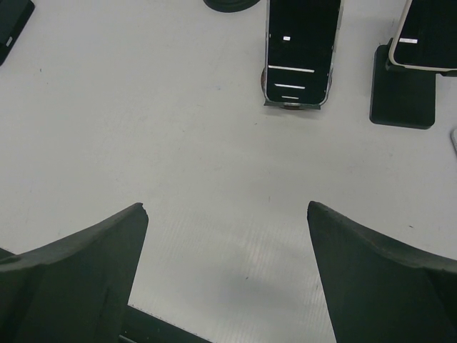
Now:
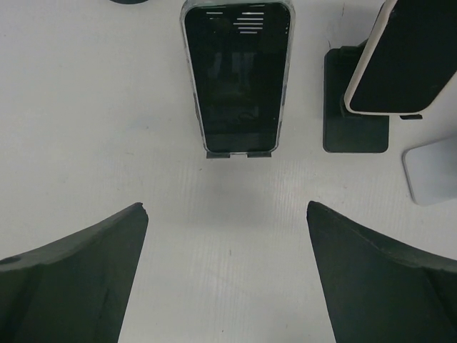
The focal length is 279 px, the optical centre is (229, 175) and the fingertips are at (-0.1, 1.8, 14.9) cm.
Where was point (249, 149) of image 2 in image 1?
[302, 101]
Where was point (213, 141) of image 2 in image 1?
[273, 89]
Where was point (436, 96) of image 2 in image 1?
out of view
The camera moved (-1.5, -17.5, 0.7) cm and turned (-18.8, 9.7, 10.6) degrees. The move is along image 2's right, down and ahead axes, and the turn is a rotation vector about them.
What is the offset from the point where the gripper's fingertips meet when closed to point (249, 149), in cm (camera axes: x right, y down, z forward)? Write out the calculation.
In image 1: (302, 101)
Lens distortion: small
Corrected for the turn = (302, 101) rotated by (18.8, -9.7, -10.6) degrees = (235, -17)
Disparity in y = -17 − 149 = -166 px
Pixels from centre = -17 − 175 = -192 px
Depth = (focal length × move down − pixels from centre × move ahead) ÷ disparity = (279 × (-17.5) − (-192) × 0.7) ÷ (-166) = (-4882.5 − (-134.4)) ÷ (-166) = -4748.1 ÷ (-166) = 28.6 cm
Right of the camera = (x − centre x) × depth ÷ focal length = (249 − 229) × 28.6 ÷ 279 = 2.1 cm
Down from the camera = (y − centre y) × depth ÷ focal length = (149 − 175) × 28.6 ÷ 279 = -2.7 cm
Offset = (right, down, depth) − fingertips = (2.1, -2.7, 28.6) − (-0.1, 1.8, 14.9) = (2.2, -4.5, 13.7) cm
If I closed now, would that point be between the fingertips? no
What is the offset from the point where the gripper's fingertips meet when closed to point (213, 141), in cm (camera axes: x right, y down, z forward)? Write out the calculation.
In image 1: (273, 89)
Lens distortion: small
Corrected for the turn = (273, 89) rotated by (18.8, -9.7, -10.6) degrees = (200, -29)
Disparity in y = -29 − 141 = -170 px
Pixels from centre = -29 − 175 = -204 px
Depth = (focal length × move down − pixels from centre × move ahead) ÷ disparity = (279 × (-17.5) − (-204) × 0.7) ÷ (-170) = (-4882.5 − (-142.8)) ÷ (-170) = -4739.7 ÷ (-170) = 27.9 cm
Right of the camera = (x − centre x) × depth ÷ focal length = (213 − 229) × 27.9 ÷ 279 = -1.6 cm
Down from the camera = (y − centre y) × depth ÷ focal length = (141 − 175) × 27.9 ÷ 279 = -3.4 cm
Offset = (right, down, depth) − fingertips = (-1.6, -3.4, 27.9) − (-0.1, 1.8, 14.9) = (-1.5, -5.2, 13.0) cm
If I closed now, would that point be between the fingertips? no
